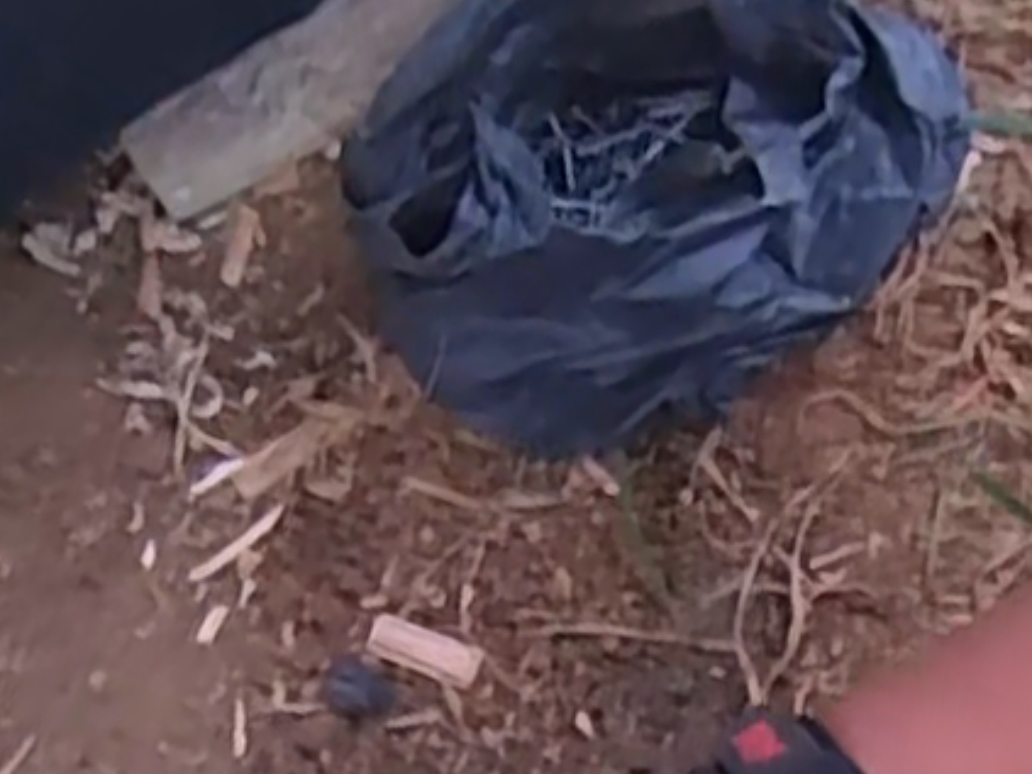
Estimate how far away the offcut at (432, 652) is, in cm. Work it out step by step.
Opposite edges: (369, 631), (479, 673)
True size ≈ 5.1 cm
Size in the image = √((479 − 369)² + (673 − 631)²) = 118 px
Focal length ≈ 1650 px
Distance from the camera = focal length × true size ÷ size in the image = 1650 × 5.1 ÷ 118 = 71.3 cm
